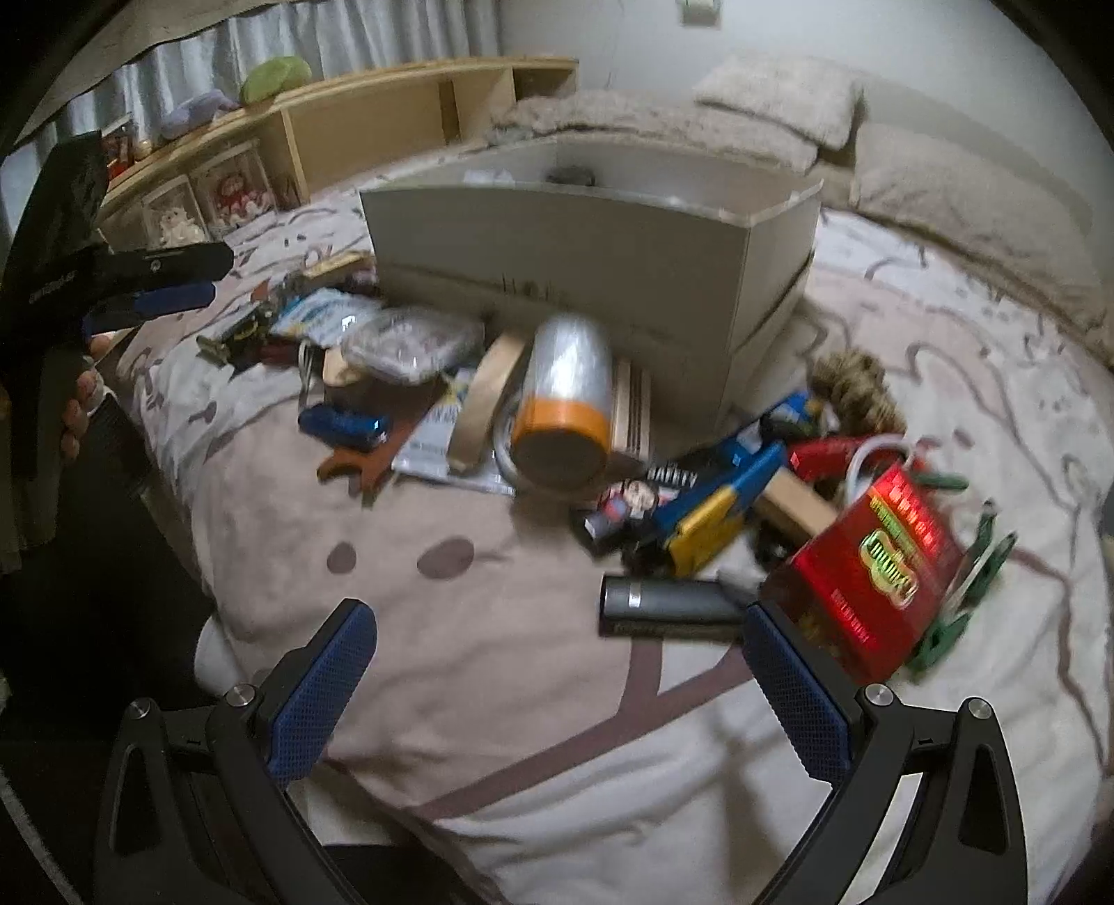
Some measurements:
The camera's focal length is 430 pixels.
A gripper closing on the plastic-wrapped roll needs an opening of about 0.04 m.
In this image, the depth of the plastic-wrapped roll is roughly 0.16 m.
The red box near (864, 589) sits 0.11 m from the camera.
